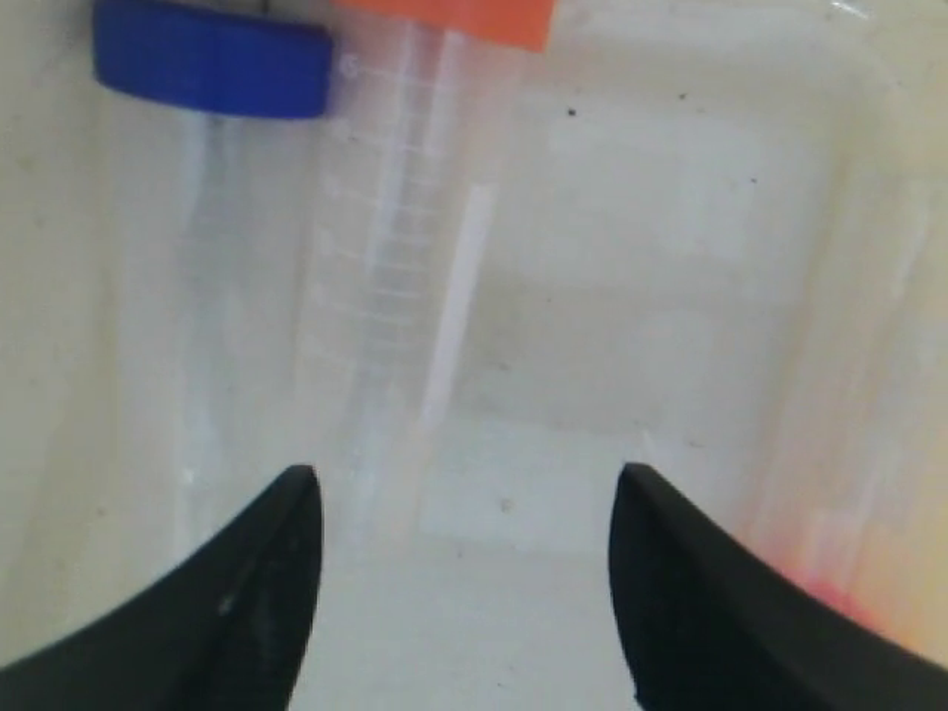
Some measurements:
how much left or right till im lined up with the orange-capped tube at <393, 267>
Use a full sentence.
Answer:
Measured left/right from the fingertips, the orange-capped tube at <393, 267> sits 0.5 inches left.
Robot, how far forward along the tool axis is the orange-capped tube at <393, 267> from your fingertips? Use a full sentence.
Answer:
The forward distance from the fingertips along the tool axis to the orange-capped tube at <393, 267> is 1.3 inches.
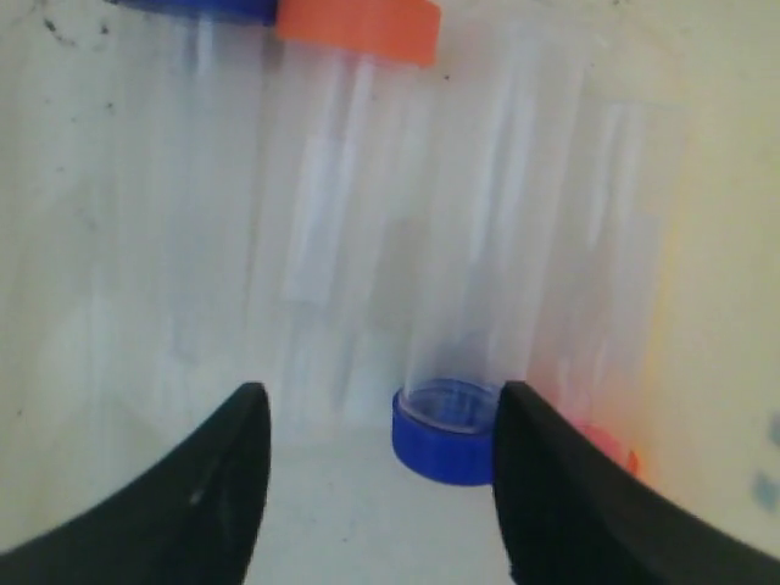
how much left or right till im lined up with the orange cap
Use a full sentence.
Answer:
Measured left/right from the fingertips, the orange cap sits 0.2 inches left.
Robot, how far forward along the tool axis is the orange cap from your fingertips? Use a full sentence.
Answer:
The forward distance from the fingertips along the tool axis to the orange cap is 1.3 inches.
